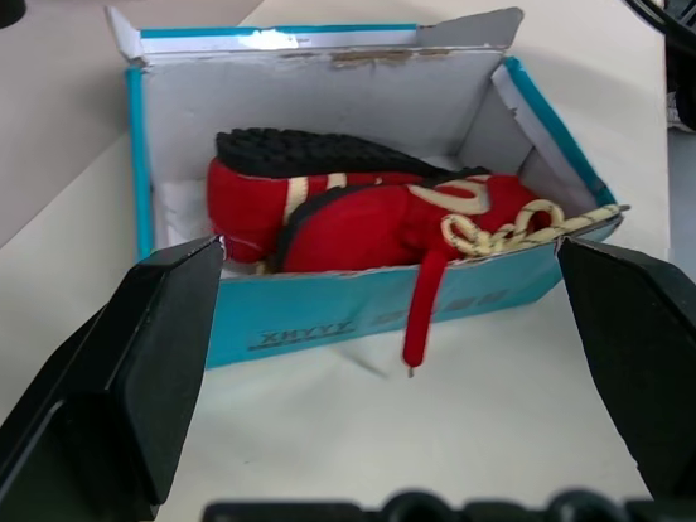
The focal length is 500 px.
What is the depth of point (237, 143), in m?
0.229
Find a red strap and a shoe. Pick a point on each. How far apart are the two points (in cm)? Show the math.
Red strap: pixel (431, 271), depth ≈ 19.8 cm
Shoe: pixel (266, 170), depth ≈ 21.7 cm
Offset across the image ≈ 8.1 cm
Depth offset = 21.7 - 19.8 = 1.9 cm
Distance = √(offset across the image² + depth offset²) = √(8.1² + 1.9²) = 8.3 cm
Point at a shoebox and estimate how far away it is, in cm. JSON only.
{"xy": [436, 92], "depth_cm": 28.2}
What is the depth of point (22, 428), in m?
0.055
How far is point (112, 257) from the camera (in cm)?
25.0
